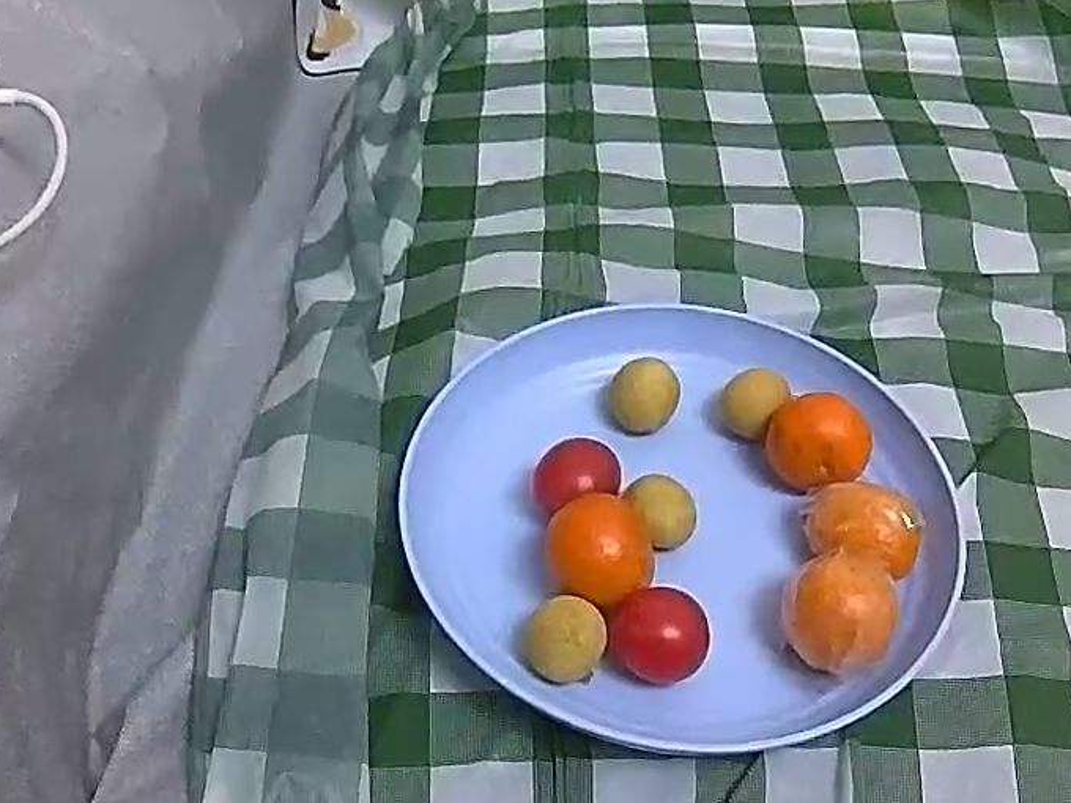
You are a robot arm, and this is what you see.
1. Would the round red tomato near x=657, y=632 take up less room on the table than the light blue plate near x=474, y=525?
yes
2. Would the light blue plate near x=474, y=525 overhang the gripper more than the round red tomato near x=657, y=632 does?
yes
